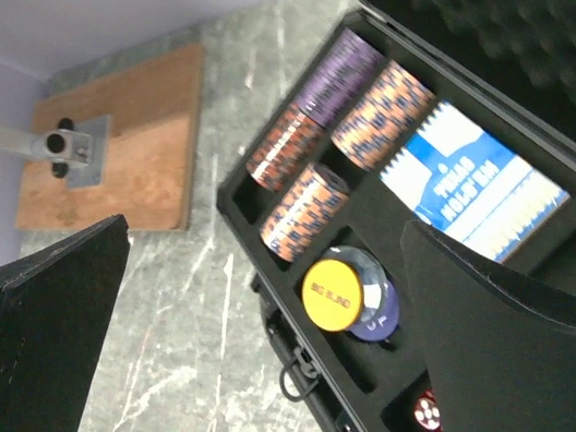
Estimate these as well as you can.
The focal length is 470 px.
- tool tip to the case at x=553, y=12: 18.7 centimetres
